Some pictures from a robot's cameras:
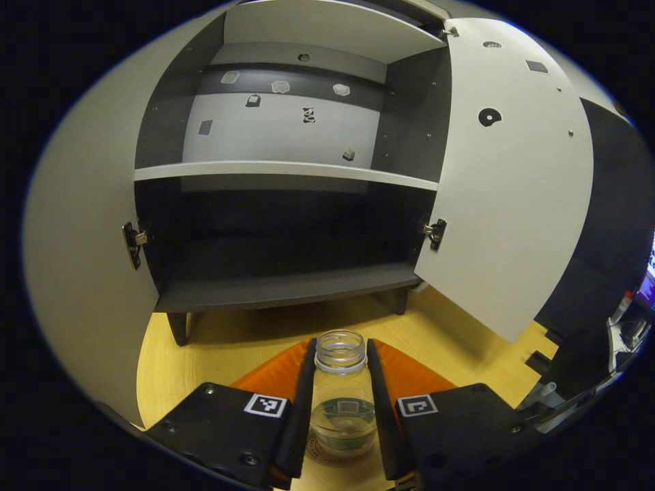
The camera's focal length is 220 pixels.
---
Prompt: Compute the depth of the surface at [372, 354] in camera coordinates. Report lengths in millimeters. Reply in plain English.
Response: 121mm, roughly.

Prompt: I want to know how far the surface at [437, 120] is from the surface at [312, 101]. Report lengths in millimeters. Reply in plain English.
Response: Estimated: 299mm.

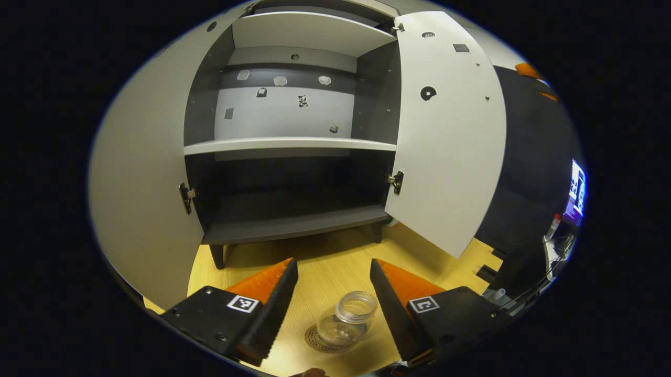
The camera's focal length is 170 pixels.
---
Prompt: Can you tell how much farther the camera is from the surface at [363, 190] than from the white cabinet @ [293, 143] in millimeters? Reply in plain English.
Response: Depth difference is 272mm.

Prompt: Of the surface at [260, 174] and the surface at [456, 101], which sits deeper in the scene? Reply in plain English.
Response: Farther: the surface at [260, 174]

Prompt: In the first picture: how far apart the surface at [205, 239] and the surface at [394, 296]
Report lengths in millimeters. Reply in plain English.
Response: 460mm or so.

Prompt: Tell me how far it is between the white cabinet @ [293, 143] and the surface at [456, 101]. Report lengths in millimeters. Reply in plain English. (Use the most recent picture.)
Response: 321mm

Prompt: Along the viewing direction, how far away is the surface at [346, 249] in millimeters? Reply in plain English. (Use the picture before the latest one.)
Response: Roughly 477mm from the viewpoint.

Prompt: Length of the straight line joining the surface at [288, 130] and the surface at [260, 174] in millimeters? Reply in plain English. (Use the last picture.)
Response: Looks like 193mm.

